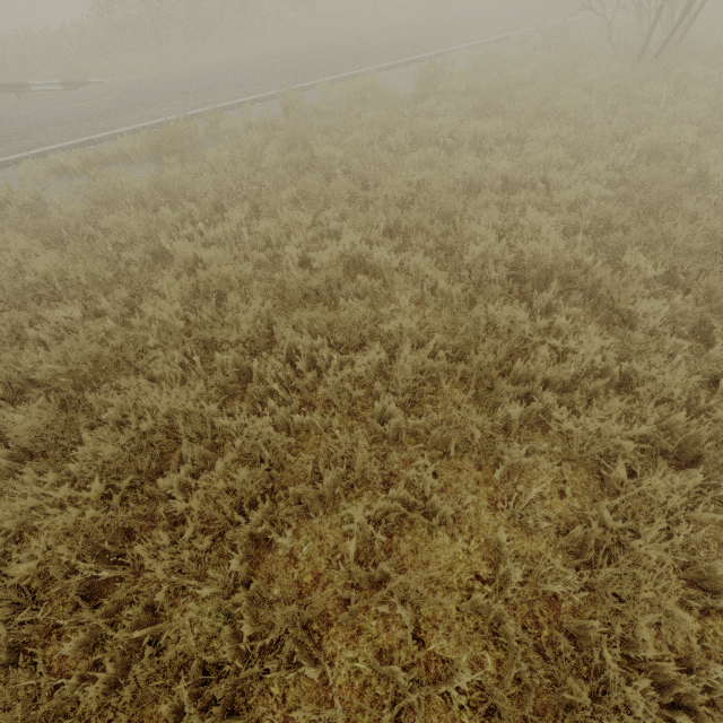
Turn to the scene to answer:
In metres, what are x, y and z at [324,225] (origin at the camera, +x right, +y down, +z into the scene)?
(-0.57, -2.12, 5.64)

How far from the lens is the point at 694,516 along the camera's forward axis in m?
2.30

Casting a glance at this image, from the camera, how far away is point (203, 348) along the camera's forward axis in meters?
4.39

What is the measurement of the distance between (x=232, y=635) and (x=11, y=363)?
390 cm

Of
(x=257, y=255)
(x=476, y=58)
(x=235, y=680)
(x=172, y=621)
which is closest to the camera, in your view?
(x=235, y=680)

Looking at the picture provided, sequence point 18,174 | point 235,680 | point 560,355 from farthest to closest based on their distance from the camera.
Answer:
point 18,174, point 560,355, point 235,680

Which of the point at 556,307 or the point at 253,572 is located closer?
the point at 253,572

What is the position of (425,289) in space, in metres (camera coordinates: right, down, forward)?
(0.78, -0.88, 4.44)

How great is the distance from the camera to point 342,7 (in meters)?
24.3

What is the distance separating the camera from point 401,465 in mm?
3193

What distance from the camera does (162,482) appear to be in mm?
2990

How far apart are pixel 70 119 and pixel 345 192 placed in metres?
10.2

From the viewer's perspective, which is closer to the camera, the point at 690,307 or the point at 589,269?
the point at 690,307

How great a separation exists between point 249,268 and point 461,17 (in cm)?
2023

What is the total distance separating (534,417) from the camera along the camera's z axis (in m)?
3.28

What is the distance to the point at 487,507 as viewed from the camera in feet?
9.52

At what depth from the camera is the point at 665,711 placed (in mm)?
2057

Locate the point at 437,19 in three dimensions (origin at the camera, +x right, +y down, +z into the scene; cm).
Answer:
(359, -1607, 1700)

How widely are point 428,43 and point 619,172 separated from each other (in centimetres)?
1158

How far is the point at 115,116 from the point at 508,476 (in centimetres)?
1363

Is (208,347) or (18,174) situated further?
(18,174)

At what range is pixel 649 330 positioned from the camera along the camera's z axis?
12.0ft

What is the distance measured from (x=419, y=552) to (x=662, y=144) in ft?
24.2
